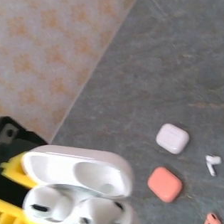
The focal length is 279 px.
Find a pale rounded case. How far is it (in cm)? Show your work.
Location: (173, 138)
Edge pixels: (165, 149), (179, 127)
Size in the image = sqrt((179 - 165)**2 + (149 - 127)**2) = 26 px
True size ~ 4.5 cm
Distance from the camera = focal length * true size / size in the image = 279 * 4.5 / 26 = 48.3 cm
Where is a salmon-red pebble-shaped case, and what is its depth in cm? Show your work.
Location: (165, 184)
Edge pixels: (151, 174), (177, 195)
Size in the image = sqrt((177 - 151)**2 + (195 - 174)**2) = 33 px
True size ~ 5.8 cm
Distance from the camera = focal length * true size / size in the image = 279 * 5.8 / 33 = 49.0 cm
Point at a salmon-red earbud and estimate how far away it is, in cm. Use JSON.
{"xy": [209, 223], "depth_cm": 39.4}
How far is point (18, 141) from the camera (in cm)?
18.6
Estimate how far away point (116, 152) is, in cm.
59.2
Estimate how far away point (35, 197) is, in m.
0.136
